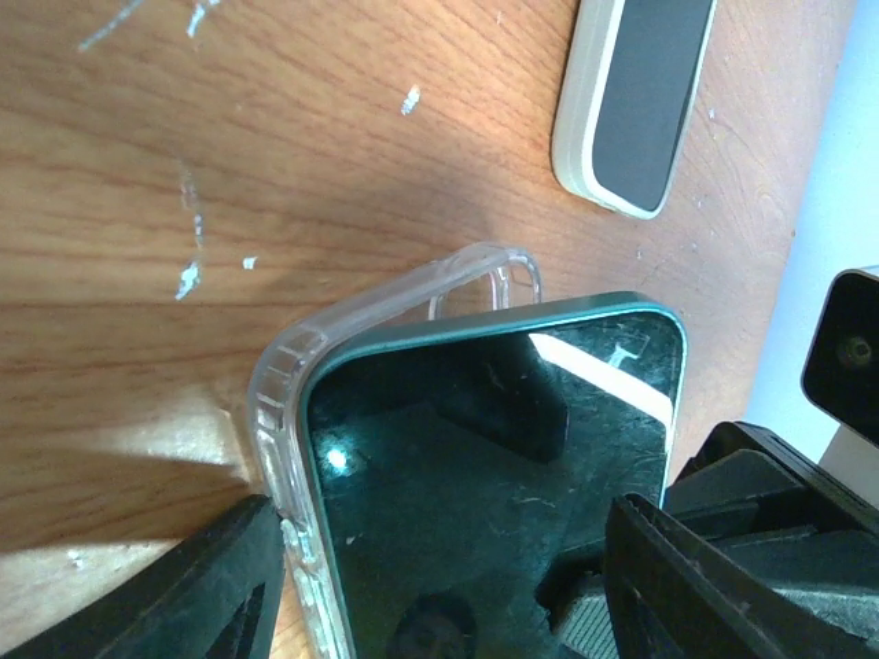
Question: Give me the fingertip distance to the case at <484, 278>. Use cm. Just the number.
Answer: 6.1

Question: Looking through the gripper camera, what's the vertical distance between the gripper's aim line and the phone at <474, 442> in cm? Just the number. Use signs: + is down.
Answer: -1.5

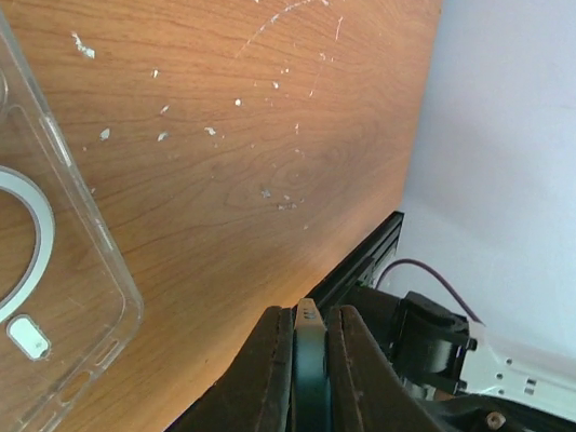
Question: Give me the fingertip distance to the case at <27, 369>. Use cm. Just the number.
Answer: 11.8

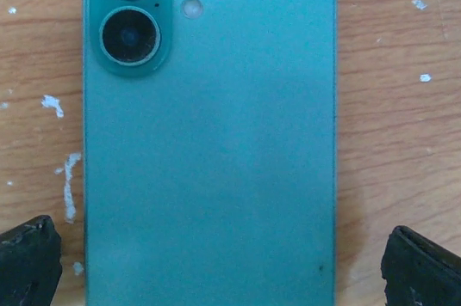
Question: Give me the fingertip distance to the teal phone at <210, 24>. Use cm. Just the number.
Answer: 5.9

